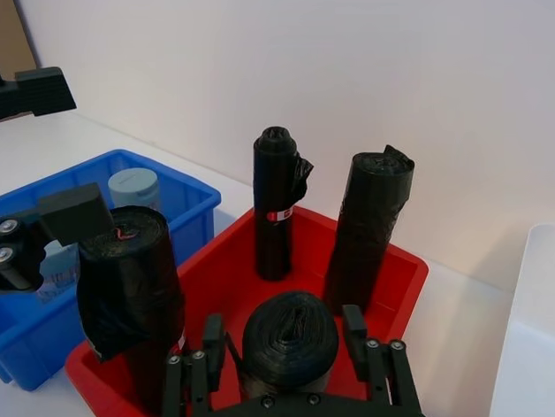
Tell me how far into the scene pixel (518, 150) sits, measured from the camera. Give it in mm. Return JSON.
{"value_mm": 318}
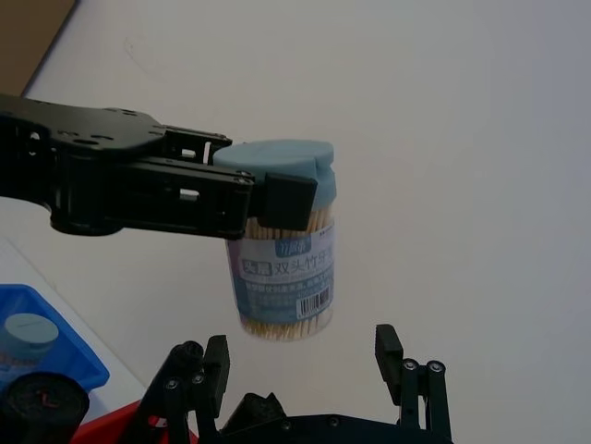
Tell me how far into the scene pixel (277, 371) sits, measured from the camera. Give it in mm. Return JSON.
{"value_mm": 461}
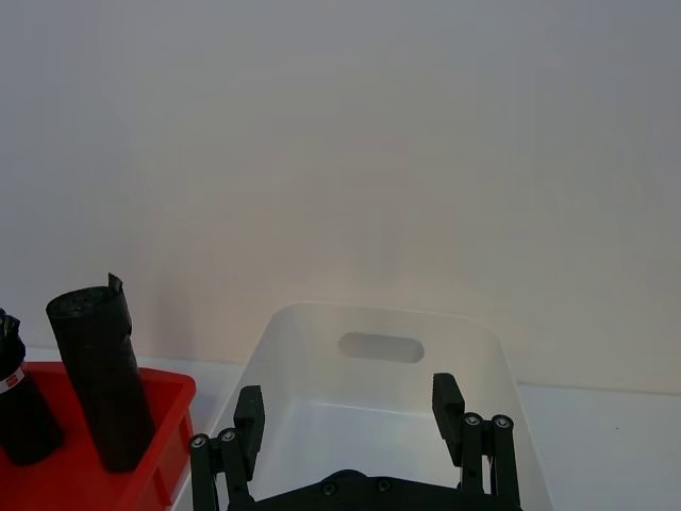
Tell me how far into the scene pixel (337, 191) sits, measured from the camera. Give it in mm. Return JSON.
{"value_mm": 370}
